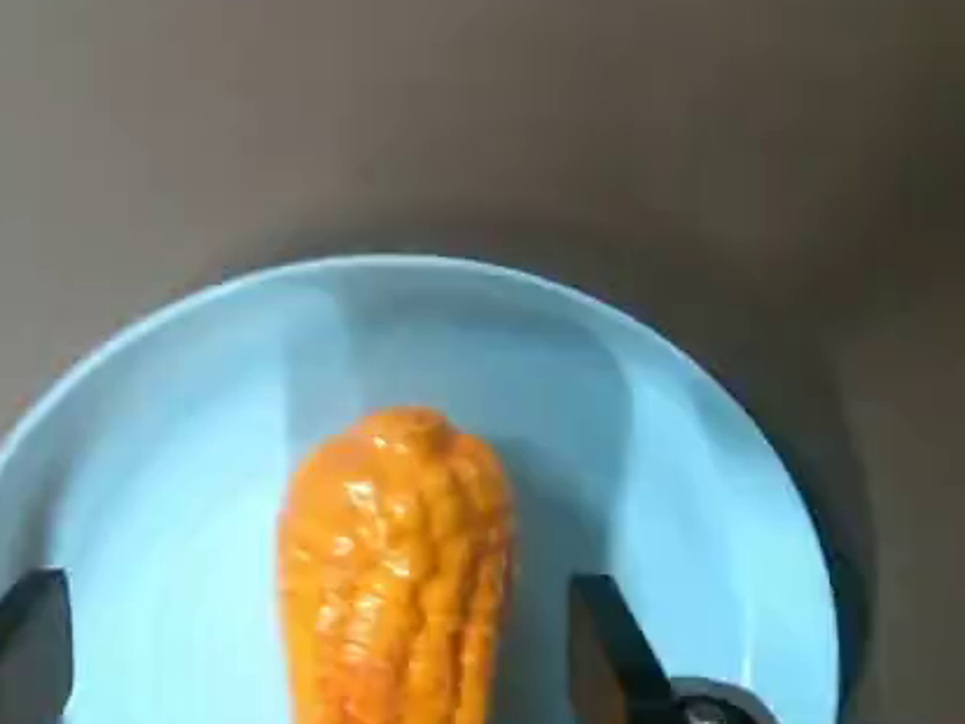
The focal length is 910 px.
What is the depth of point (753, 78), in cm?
18.6
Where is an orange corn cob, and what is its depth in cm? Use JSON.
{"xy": [396, 573], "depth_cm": 15.4}
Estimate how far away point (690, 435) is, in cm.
18.9
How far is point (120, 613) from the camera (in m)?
0.196
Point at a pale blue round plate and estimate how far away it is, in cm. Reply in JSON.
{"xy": [150, 479], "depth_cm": 19.1}
